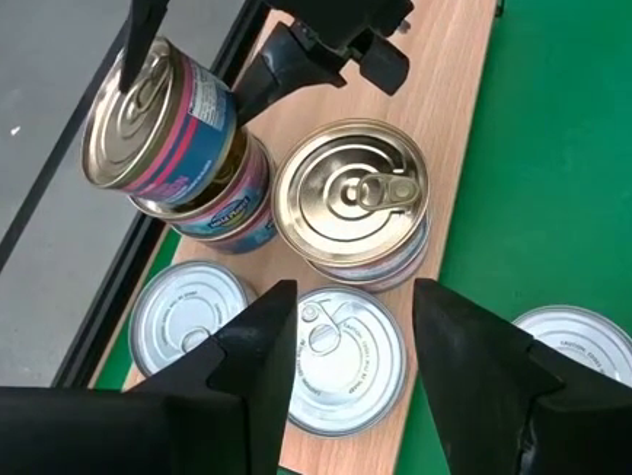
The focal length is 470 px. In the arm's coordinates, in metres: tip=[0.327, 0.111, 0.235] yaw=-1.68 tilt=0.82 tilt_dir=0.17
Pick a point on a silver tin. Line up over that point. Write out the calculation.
Silver tin: pixel (347, 359)
Where the gripper would land: (433, 385)
Gap right in the picture ≈ -0.042 m
Gap up in the picture ≈ 0.010 m
Picture right, in the arm's axes = (cos(yaw), sin(yaw)) = (cos(-1.68), sin(-1.68)) = (-0.109, -0.994)
Picture up, in the arm's axes = (-sin(yaw), cos(yaw)) = (0.994, -0.109)
Move = gap right × picture right + gap up × picture up = -0.042 × (-0.109, -0.994) + 0.010 × (0.994, -0.109) = (0.015, 0.041) m
Goal = tip + move = (0.327, 0.111) + (0.015, 0.041) = (0.342, 0.152) m
Distance to move = √(0.015² + 0.041²) = 0.044 m
Lined up before the move (within 0.02 m)? 0.044 ≥ 0.02, so no
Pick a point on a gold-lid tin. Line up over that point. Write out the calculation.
Gold-lid tin: pixel (354, 200)
Where the gripper would land: (433, 385)
Gap right in the picture ≈ -0.023 m
Gap up in the picture ≈ 0.083 m
Picture right, in the arm's axes = (cos(yaw), sin(yaw)) = (cos(-1.68), sin(-1.68)) = (-0.109, -0.994)
Picture up, in the arm's axes = (-sin(yaw), cos(yaw)) = (0.994, -0.109)
Move = gap right × picture right + gap up × picture up = -0.023 × (-0.109, -0.994) + 0.083 × (0.994, -0.109) = (0.085, 0.014) m
Goal = tip + move = (0.327, 0.111) + (0.085, 0.014) = (0.412, 0.125) m
Distance to move = √(0.085² + 0.014²) = 0.086 m
Lined up before the move (within 0.02 m)? 0.086 ≥ 0.02, so no
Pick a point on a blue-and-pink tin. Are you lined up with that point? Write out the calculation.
Blue-and-pink tin: pixel (160, 117)
Where the gripper would land: (433, 385)
Gap right in the picture ≈ -0.102 m
Gap up in the picture ≈ 0.108 m
Picture right, in the arm's axes = (cos(yaw), sin(yaw)) = (cos(-1.68), sin(-1.68)) = (-0.109, -0.994)
Picture up, in the arm's axes = (-sin(yaw), cos(yaw)) = (0.994, -0.109)
Move = gap right × picture right + gap up × picture up = -0.102 × (-0.109, -0.994) + 0.108 × (0.994, -0.109) = (0.118, 0.090) m
Goal = tip + move = (0.327, 0.111) + (0.118, 0.090) = (0.445, 0.201) m
Distance to move = √(0.118² + 0.090²) = 0.148 m
Lined up (within 0.02 m)? 0.148 ≥ 0.02, so no
